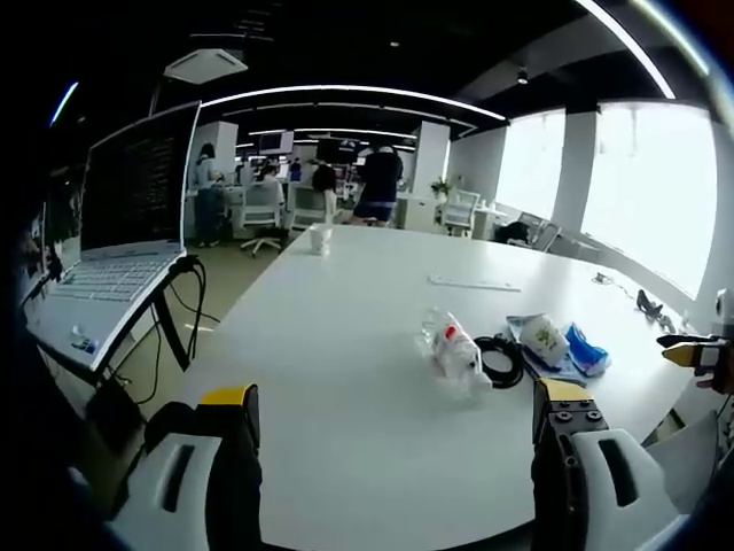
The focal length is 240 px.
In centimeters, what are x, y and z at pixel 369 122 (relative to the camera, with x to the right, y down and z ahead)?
(-49.8, -404.9, 511.2)

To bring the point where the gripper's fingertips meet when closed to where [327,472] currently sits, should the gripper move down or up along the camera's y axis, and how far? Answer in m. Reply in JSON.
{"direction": "down", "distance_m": 0.141}

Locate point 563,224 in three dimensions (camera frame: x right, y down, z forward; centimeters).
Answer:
(225.6, -76.5, 248.4)

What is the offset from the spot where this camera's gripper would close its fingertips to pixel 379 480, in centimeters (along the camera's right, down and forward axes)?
(-0.8, 14.8, 6.0)

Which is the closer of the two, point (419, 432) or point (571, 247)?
point (419, 432)

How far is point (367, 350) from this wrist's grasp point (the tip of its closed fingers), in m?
0.258

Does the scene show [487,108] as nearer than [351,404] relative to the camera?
No

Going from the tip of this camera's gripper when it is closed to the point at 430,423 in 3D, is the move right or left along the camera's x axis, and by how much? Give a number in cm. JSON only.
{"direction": "right", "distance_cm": 5.3}

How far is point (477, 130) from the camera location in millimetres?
4694

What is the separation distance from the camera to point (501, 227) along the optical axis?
2654mm

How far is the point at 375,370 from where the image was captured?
337 mm

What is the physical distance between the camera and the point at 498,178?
401.1 cm

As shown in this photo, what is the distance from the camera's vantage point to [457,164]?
18.968ft

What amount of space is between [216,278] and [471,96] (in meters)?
4.755

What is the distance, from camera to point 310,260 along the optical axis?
0.688 meters

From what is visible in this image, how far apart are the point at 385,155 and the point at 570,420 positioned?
8.034ft

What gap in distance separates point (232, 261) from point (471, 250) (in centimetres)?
271.1

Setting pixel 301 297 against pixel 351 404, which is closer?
pixel 351 404

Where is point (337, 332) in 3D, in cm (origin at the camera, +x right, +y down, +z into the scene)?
(-8.9, 8.4, 40.6)

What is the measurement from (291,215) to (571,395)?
9.254 ft

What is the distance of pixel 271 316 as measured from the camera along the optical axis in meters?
0.417

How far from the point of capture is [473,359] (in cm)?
31.5

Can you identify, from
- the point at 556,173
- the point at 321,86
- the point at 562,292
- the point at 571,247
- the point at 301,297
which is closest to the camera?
the point at 301,297

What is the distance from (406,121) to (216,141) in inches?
184.35

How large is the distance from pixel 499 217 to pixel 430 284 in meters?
3.097

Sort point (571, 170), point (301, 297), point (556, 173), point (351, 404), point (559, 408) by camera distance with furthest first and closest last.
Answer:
point (556, 173) → point (571, 170) → point (301, 297) → point (351, 404) → point (559, 408)

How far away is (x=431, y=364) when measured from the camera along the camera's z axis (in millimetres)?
359
